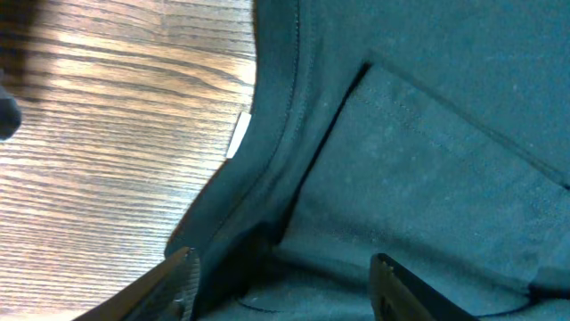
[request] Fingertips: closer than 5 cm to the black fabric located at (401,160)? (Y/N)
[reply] N
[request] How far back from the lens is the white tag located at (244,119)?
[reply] 15.4 cm
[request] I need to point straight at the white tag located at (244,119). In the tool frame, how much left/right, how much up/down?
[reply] left by 2.1 cm, up by 2.5 cm
